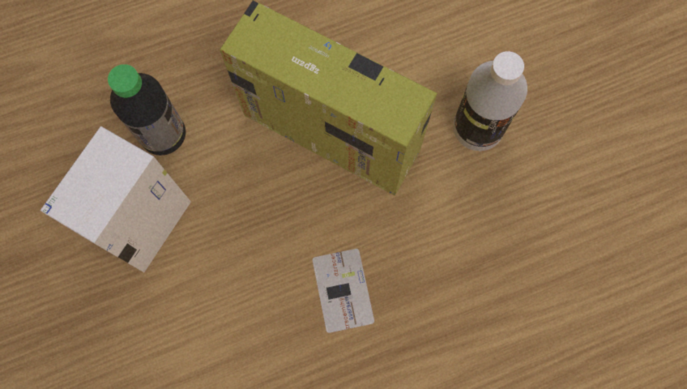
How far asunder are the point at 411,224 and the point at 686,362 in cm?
33.2

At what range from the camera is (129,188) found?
650 millimetres

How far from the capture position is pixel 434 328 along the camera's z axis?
77.5 centimetres

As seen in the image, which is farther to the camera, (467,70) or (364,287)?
(467,70)

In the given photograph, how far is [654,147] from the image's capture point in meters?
0.83

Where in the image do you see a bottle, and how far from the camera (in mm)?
(490, 102), 712 mm

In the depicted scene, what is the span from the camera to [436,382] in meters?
0.76

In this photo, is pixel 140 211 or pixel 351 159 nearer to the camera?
pixel 140 211

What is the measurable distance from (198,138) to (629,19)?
553mm

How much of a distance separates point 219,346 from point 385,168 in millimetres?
266

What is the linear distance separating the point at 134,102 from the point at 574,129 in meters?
0.50

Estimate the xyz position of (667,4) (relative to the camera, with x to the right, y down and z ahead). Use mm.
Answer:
(406, -238, 881)

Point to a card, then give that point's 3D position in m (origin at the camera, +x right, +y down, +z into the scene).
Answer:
(343, 290), at (0.000, 0.107, 0.786)

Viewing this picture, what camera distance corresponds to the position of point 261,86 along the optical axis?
714 mm

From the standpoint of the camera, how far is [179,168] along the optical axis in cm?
82.7

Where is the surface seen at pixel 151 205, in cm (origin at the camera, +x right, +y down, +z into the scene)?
(-19.5, 1.1, 71.3)

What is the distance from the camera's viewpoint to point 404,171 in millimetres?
769

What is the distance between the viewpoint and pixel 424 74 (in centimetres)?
85.8

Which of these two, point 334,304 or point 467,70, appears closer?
point 334,304
